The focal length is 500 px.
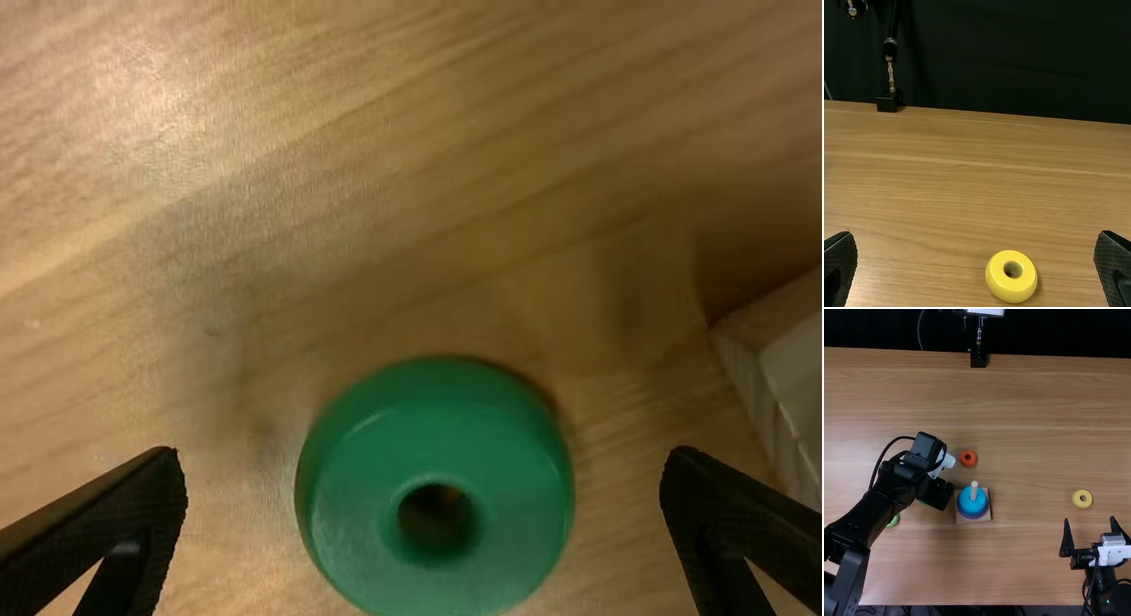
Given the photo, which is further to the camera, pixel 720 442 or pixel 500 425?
pixel 720 442

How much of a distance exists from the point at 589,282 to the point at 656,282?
14mm

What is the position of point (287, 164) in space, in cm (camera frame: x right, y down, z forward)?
(-2.6, -2.8, 10.1)

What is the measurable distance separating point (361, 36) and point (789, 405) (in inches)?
4.20

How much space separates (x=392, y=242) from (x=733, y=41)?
7.7 centimetres

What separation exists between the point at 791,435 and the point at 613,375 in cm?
3.4

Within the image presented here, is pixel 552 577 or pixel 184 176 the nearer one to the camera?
pixel 184 176

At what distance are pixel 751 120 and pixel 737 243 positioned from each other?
0.081 ft

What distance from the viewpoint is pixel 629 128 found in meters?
0.100

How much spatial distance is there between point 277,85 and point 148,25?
2.7 cm

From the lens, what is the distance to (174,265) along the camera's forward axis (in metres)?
0.105

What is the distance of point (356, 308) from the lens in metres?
0.108

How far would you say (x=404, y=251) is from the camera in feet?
0.345

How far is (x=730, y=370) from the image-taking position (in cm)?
10.7

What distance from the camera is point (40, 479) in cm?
11.5

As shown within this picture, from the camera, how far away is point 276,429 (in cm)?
11.3

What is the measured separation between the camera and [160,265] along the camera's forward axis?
0.105 meters

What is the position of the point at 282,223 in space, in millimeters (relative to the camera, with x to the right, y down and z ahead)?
(-27, -17, 104)

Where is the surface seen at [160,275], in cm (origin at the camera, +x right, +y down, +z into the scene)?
(-5.4, -0.6, 10.6)

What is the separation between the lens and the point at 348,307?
4.23 inches
